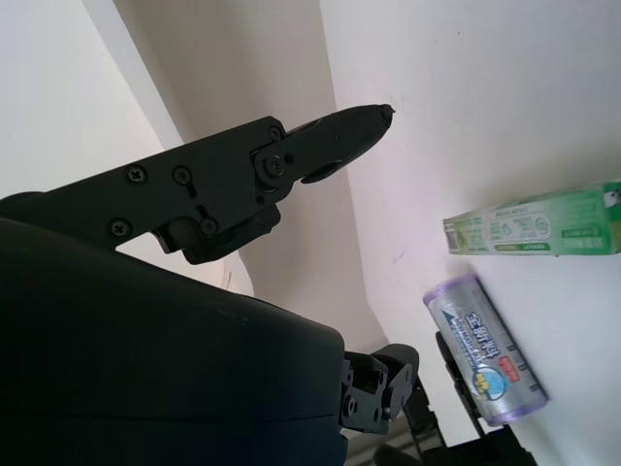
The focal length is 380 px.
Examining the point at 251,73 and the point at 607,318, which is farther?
the point at 251,73

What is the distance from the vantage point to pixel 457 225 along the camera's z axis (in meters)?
0.253

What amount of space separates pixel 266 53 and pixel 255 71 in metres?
0.036

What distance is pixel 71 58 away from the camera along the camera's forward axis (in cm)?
61.2

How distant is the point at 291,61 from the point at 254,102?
0.319ft

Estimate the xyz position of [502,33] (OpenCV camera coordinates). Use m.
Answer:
(0.101, -0.110, 0.207)

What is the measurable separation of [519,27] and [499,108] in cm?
4.7

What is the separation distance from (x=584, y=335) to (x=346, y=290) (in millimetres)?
660

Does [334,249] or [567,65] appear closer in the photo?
[567,65]

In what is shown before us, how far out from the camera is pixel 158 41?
23.86 inches

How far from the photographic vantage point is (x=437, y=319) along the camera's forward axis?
33.2cm

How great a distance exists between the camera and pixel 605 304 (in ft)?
0.660

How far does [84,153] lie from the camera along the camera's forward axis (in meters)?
0.711

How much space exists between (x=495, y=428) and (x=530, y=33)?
0.291m

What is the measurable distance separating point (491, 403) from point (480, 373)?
0.022m

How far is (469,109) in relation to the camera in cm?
26.2

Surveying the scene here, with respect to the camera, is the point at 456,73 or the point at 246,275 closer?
the point at 456,73

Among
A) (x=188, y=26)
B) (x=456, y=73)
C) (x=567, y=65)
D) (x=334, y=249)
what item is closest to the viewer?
(x=567, y=65)

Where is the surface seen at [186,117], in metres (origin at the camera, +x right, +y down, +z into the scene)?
(-0.237, -0.208, 0.683)

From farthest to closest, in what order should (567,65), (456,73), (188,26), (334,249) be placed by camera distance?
(334,249) → (188,26) → (456,73) → (567,65)

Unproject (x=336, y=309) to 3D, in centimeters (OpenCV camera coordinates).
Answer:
(4.2, 18.0, 91.5)

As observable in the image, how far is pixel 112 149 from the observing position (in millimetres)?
707

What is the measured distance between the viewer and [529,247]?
185mm
